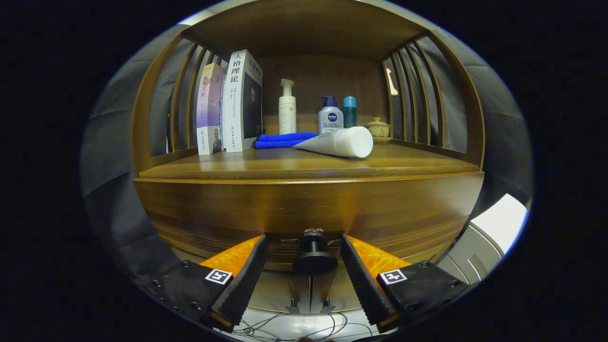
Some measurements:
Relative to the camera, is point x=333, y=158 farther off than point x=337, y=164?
yes

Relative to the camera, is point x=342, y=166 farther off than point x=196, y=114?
no

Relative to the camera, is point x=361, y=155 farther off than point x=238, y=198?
yes

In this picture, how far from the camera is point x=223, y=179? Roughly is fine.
about 134mm

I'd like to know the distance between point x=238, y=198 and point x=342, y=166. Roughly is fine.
about 102mm

